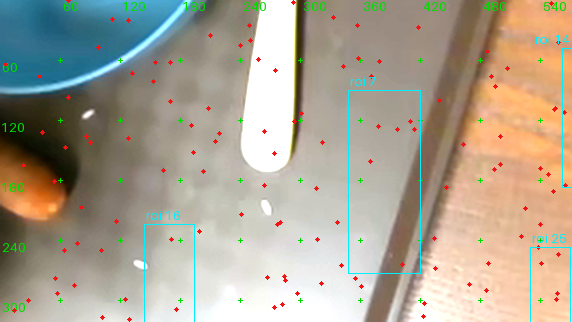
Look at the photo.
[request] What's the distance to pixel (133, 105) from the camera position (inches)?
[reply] 13.1
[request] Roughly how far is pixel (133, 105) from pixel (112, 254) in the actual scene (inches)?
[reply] 2.9
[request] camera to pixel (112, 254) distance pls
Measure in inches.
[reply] 13.4
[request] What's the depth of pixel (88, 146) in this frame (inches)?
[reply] 13.4
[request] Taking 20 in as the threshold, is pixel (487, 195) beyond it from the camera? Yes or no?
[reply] no
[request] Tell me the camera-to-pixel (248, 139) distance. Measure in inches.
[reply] 12.3
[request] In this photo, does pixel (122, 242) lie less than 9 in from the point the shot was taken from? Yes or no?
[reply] no
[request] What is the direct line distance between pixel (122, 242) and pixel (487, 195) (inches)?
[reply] 6.8
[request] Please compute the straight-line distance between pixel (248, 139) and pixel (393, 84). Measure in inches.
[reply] 2.7
